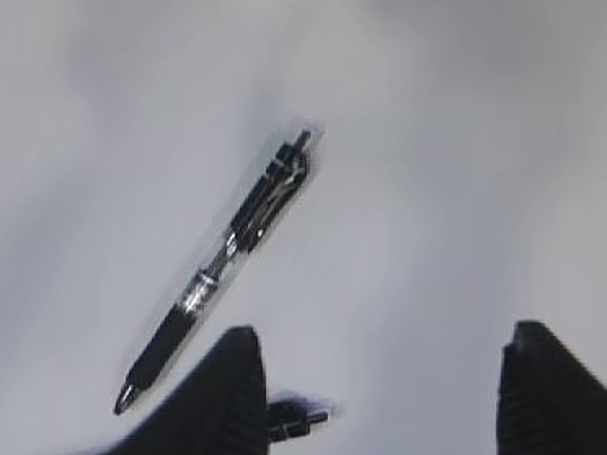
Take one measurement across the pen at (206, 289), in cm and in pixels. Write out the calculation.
Physical size ~ 14.2 cm
Endpoints: (125, 410), (311, 136)
Size in pixels = sqrt((311 - 125)**2 + (410 - 136)**2) = 331 px
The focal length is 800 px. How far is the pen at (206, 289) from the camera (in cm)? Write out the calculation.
Distance from the camera = focal length * physical size / size in pixels = 800 * 14.2 / 331 = 34.3 cm
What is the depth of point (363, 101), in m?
0.337
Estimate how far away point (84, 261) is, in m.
0.355
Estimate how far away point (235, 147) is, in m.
0.345
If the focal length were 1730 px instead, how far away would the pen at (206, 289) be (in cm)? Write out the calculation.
Distance from the camera = focal length * physical size / size in pixels = 1730 * 14.2 / 331 = 74.2 cm
